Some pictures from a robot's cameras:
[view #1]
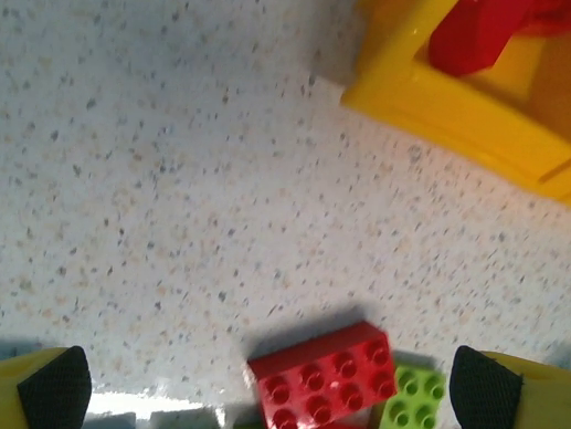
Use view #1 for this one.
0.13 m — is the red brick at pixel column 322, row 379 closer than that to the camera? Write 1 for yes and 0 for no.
0
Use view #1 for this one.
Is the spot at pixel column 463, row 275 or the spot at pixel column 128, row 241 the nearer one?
The spot at pixel column 128, row 241.
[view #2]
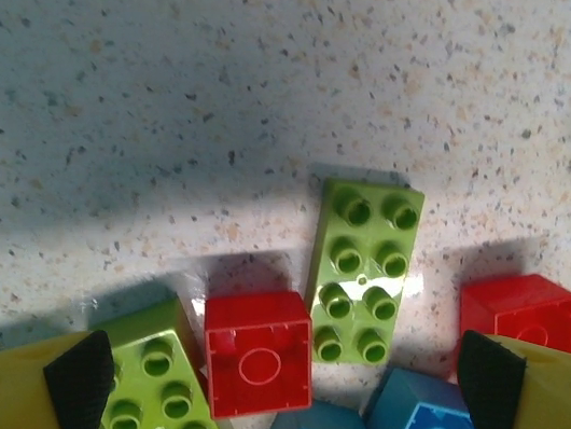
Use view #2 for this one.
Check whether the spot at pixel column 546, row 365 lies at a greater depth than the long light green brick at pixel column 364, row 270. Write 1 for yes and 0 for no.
0
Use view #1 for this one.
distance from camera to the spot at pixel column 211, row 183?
About 0.184 m.
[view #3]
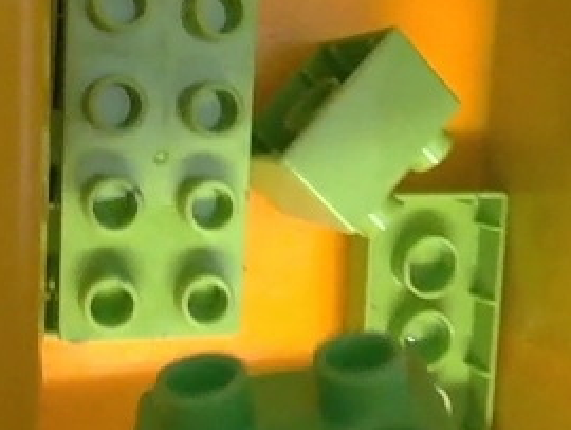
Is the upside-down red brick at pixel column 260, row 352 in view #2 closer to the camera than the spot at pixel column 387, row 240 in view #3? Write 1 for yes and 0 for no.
1
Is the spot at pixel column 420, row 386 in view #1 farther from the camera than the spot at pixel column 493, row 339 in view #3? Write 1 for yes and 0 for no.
1
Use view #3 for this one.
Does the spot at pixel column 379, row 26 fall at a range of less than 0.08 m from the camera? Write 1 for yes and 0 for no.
0
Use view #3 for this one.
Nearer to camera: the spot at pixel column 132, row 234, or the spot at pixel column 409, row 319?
The spot at pixel column 132, row 234.
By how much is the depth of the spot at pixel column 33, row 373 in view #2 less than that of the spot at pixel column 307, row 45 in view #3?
0.098 m.
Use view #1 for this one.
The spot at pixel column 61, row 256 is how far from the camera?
About 0.167 m.
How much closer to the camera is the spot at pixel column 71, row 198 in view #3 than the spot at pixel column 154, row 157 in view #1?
0.043 m.
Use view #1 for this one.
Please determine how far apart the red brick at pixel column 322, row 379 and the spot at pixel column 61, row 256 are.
About 0.121 m.
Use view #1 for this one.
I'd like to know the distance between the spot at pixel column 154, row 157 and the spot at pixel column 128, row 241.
About 0.036 m.
